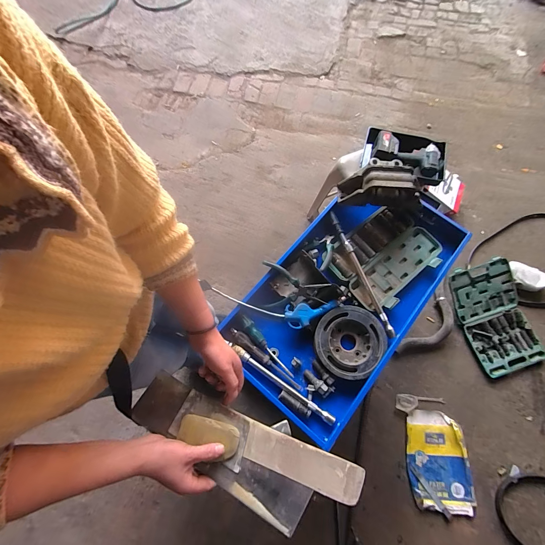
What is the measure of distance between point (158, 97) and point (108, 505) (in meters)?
2.222

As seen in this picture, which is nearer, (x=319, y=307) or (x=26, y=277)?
(x=26, y=277)

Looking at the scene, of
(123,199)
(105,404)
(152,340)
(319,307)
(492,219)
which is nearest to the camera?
(123,199)

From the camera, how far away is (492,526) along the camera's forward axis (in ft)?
3.414

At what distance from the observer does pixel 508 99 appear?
6.222 ft

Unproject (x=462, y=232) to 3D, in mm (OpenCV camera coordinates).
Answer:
(505, -105, 760)

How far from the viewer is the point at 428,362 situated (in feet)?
4.151

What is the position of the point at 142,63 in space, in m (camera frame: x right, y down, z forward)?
(-0.896, -1.436, 1.962)

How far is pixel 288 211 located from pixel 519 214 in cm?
124.7

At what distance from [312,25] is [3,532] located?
3260 mm

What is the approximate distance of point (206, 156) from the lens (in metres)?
1.700

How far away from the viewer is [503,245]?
4.847 ft

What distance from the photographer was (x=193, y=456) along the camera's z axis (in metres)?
0.418

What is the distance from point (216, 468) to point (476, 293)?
54.09 inches

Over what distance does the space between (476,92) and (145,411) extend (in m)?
2.593

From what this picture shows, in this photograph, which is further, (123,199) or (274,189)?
(274,189)

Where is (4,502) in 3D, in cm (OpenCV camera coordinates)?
(-29.0, 24.8, 30.9)

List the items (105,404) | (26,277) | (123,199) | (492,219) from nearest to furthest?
1. (26,277)
2. (123,199)
3. (105,404)
4. (492,219)

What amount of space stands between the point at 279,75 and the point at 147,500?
2.448m

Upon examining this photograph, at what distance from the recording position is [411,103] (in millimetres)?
1896

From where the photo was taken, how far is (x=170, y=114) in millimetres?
1842

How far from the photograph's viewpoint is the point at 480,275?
1325 millimetres
